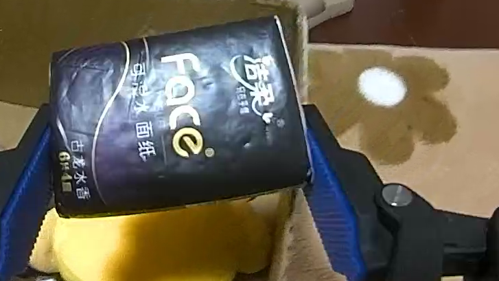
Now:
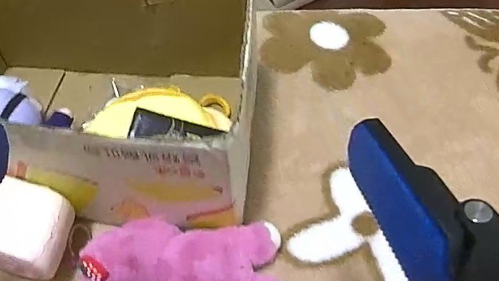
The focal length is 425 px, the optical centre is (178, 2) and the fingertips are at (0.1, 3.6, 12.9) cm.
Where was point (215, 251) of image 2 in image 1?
out of view
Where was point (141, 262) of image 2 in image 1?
out of view
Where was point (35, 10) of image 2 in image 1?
[9, 35]
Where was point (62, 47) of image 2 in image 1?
[40, 79]
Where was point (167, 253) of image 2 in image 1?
out of view
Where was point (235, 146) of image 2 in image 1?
out of view
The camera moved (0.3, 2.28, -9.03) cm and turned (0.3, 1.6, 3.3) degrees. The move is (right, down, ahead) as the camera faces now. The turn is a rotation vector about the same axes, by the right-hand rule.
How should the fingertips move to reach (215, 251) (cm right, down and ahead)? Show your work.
In image 1: out of view, so can't triangulate
Depth by eye ≈ 19.3 cm
Right of the camera ≈ 1.9 cm
Down from the camera ≈ 12.9 cm
Offset = (right, down, depth) - fingertips = (1.9, 12.9, 19.3) - (0.1, 3.6, 12.9) = (1.8, 9.3, 6.4) cm
Would the fingertips close on that exact spot? no
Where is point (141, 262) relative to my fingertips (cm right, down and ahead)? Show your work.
In image 1: out of view, so can't triangulate
Depth by eye ≈ 19.2 cm
Right of the camera ≈ -2.0 cm
Down from the camera ≈ 13.6 cm
Offset = (right, down, depth) - fingertips = (-2.0, 13.6, 19.2) - (0.1, 3.6, 12.9) = (-2.1, 10.0, 6.3) cm
Would the fingertips close on that exact spot? no
